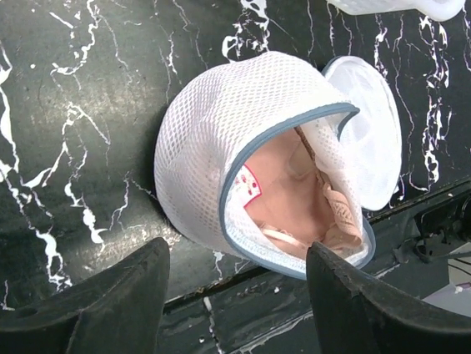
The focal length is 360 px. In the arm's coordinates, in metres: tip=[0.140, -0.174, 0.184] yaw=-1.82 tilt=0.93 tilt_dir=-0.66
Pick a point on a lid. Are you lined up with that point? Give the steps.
Lid: pixel (369, 138)
Where the gripper would land if lowered vertically: (142, 215)
Gap right in the picture ≈ 0.229 m
Gap up in the picture ≈ 0.074 m
Picture right, in the arm's axes = (cos(yaw), sin(yaw)) = (cos(-1.82), sin(-1.82)) = (-0.247, -0.969)
Picture up, in the arm's axes = (-sin(yaw), cos(yaw)) = (0.969, -0.247)
Move = gap right × picture right + gap up × picture up = 0.229 × (-0.247, -0.969) + 0.074 × (0.969, -0.247) = (0.015, -0.240) m
Target = tip + move = (0.140, -0.174) + (0.015, -0.240) = (0.155, -0.414) m
Length of the move = √(0.015² + (-0.240)²) = 0.240 m
Lined up (within 0.02 m)? 0.240 ≥ 0.02, so no
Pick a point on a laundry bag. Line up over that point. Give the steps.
Laundry bag: pixel (257, 179)
Where the gripper would land if lowered vertically: (142, 215)
Gap right in the picture ≈ 0.093 m
Gap up in the picture ≈ 0.030 m
Picture right, in the arm's axes = (cos(yaw), sin(yaw)) = (cos(-1.82), sin(-1.82)) = (-0.247, -0.969)
Picture up, in the arm's axes = (-sin(yaw), cos(yaw)) = (0.969, -0.247)
Move = gap right × picture right + gap up × picture up = 0.093 × (-0.247, -0.969) + 0.030 × (0.969, -0.247) = (0.006, -0.098) m
Target = tip + move = (0.140, -0.174) + (0.006, -0.098) = (0.146, -0.272) m
Length of the move = √(0.006² + (-0.098)²) = 0.098 m
Already lined up (within 0.02 m)? 0.098 ≥ 0.02, so no
